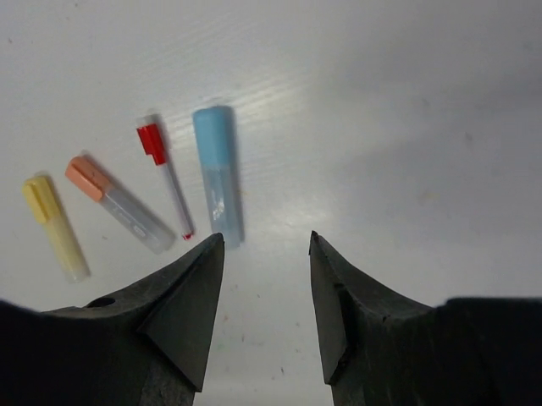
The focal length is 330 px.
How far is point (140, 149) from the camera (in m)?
0.286
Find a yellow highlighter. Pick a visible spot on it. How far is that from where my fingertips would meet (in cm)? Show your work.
Where the fingertips would meet: pixel (265, 242), depth ≈ 14.9 cm
Yellow highlighter: pixel (38, 192), depth ≈ 32.2 cm
Ahead = object depth - fingertip depth = 32.2 - 14.9 = 17.3 cm
Right of the fingertips ≈ -22.8 cm
Down from the fingertips ≈ -2.7 cm
Distance = √(ahead² + right² + down²) = √(17.3² + (-22.8)² + (-2.7)²) = 28.7 cm
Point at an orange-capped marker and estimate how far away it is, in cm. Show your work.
Location: (81, 171)
Edge pixels: (70, 162), (167, 248)
Size in the image = √((167 - 70)² + (248 - 162)²) = 130 px
True size ≈ 11.5 cm
Depth = focal length · true size / size in the image = 330 · 11.5 / 130 = 29.2 cm
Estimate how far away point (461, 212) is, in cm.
23.6
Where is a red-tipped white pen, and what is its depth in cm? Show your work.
Location: (149, 131)
Edge pixels: (146, 124), (189, 239)
Size in the image = √((189 - 146)² + (239 - 124)²) = 123 px
True size ≈ 10.6 cm
Depth = focal length · true size / size in the image = 330 · 10.6 / 123 = 28.4 cm
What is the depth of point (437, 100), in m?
0.215
